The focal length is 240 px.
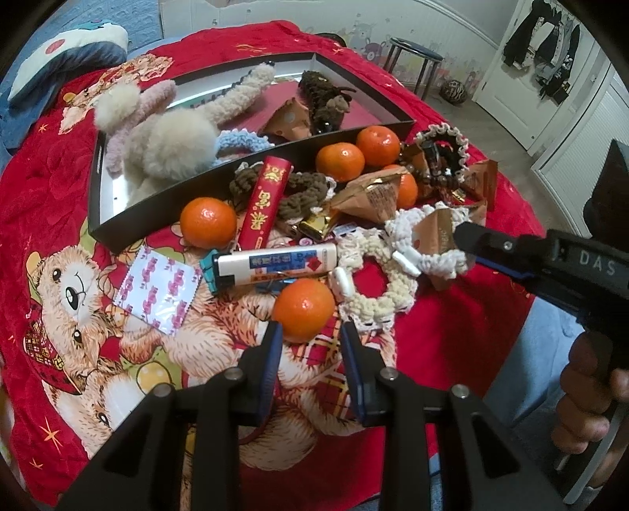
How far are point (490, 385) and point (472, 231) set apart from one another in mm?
123

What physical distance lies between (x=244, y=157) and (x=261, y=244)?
0.208 feet

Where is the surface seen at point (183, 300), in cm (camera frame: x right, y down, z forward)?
(-8.5, 2.3, 14.3)

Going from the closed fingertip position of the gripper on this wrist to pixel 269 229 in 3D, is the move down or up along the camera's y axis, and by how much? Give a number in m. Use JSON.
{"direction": "up", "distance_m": 0.059}

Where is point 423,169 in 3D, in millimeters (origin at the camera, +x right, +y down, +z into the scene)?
(98, -84, 184)

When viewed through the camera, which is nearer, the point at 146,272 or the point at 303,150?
the point at 146,272

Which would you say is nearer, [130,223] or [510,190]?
[130,223]

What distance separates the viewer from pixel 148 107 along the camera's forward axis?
0.171m

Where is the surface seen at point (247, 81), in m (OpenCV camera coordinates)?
(-0.066, -0.189, 0.189)

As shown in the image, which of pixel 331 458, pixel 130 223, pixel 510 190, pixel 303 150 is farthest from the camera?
pixel 510 190

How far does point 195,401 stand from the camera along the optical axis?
0.211 ft

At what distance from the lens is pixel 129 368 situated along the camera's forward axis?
0.118 m

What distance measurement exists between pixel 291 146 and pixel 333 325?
0.431 feet

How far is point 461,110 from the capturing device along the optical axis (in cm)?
147.1

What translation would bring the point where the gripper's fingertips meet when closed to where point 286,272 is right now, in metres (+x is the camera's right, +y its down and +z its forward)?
(-0.015, -0.030, 0.016)

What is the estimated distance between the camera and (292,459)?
0.108 meters

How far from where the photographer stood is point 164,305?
0.138 m

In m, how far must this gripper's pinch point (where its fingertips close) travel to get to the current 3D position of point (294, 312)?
0.016

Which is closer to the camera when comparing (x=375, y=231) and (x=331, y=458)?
(x=331, y=458)

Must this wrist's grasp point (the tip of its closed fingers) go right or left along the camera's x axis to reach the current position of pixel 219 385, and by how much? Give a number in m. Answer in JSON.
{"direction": "left", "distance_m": 0.030}

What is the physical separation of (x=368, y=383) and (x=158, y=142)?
0.182m

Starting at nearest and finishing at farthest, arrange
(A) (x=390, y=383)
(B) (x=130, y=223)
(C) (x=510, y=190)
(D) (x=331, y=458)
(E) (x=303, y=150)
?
(A) (x=390, y=383)
(D) (x=331, y=458)
(B) (x=130, y=223)
(E) (x=303, y=150)
(C) (x=510, y=190)

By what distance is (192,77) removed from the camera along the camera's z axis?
0.214 meters

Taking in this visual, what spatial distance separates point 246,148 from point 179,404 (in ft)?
0.653

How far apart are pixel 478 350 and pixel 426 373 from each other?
5.3 cm

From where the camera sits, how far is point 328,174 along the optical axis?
0.176 metres

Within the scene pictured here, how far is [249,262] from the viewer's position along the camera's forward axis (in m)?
0.134
